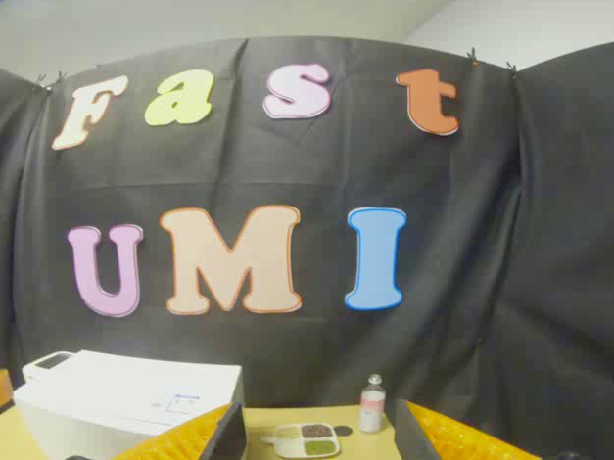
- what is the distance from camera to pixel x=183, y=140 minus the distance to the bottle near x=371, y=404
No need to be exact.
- 17 centimetres.
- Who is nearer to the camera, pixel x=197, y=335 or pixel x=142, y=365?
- Pixel x=142, y=365.
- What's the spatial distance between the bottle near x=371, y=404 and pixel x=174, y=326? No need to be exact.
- 58 centimetres.
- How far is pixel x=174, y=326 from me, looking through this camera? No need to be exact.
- 77 centimetres.
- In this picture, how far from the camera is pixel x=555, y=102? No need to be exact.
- 66 centimetres.
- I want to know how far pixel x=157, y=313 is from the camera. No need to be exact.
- 77 centimetres.
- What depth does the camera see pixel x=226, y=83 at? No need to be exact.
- 82 centimetres.
